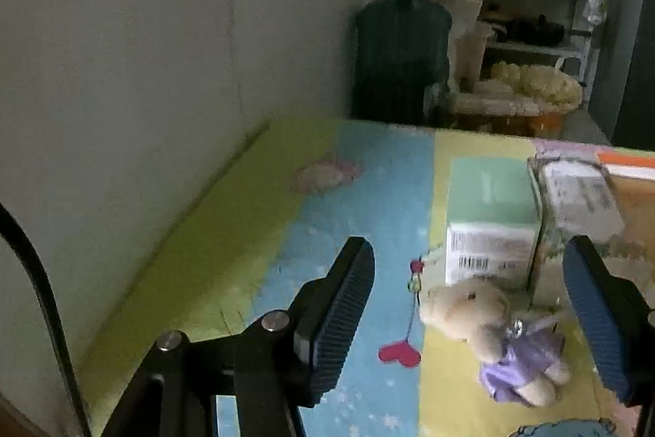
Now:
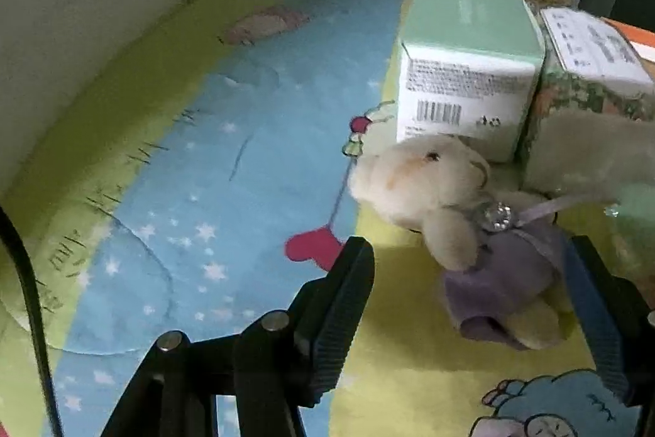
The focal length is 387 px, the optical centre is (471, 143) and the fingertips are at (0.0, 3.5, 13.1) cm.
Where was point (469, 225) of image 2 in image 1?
[497, 337]
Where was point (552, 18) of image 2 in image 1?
[551, 175]
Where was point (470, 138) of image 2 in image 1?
[496, 276]
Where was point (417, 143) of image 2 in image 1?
[461, 287]
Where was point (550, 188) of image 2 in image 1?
[552, 304]
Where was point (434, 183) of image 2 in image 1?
[474, 313]
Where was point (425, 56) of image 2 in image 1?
[461, 229]
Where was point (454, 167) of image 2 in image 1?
[486, 301]
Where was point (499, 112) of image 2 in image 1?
[513, 259]
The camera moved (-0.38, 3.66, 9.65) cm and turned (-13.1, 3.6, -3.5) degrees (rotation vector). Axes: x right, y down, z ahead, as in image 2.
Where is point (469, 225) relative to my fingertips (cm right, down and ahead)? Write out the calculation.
Match in image 1: (497, 337)
Lens distortion: too large to triangulate
Estimated depth ≈ 13.8 cm
Right of the camera = (x - centre x) × depth / focal length = (469 - 471) × 13.8 / 387 = -0.1 cm
Down from the camera = (y - centre y) × depth / focal length = (225 - 143) × 13.8 / 387 = 2.9 cm
From the fingertips = (right, down, depth) - fingertips = (-0.1, 2.9, 13.8) - (0.0, 3.5, 13.1) = (-0.1, -0.6, 0.7) cm
Between the fingers? maybe
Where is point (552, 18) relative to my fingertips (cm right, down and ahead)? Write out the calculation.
Match in image 1: (551, 175)
Lens distortion: too large to triangulate
Estimated depth ≈ 23.9 cm
Right of the camera ≈ 5.2 cm
Down from the camera ≈ -8.1 cm
From the fingertips = (right, down, depth) - fingertips = (5.2, -8.1, 23.9) - (0.0, 3.5, 13.1) = (5.2, -11.6, 10.8) cm
Between the fingers? no
